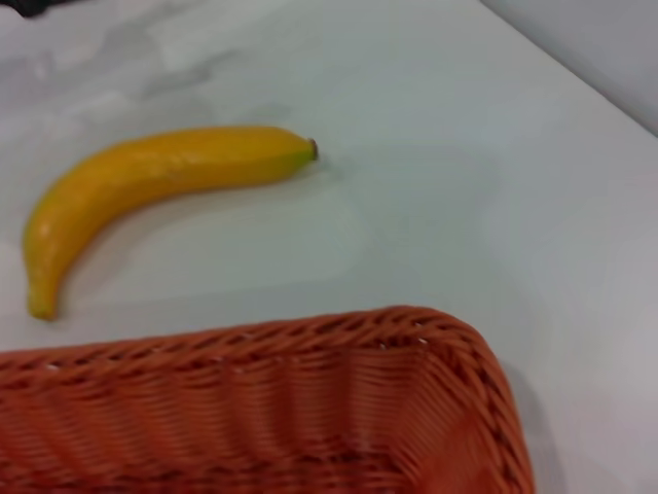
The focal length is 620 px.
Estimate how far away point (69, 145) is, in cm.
43.1
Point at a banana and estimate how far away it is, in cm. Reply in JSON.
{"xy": [155, 170], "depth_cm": 36.5}
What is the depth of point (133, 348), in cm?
25.7
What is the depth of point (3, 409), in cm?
26.8
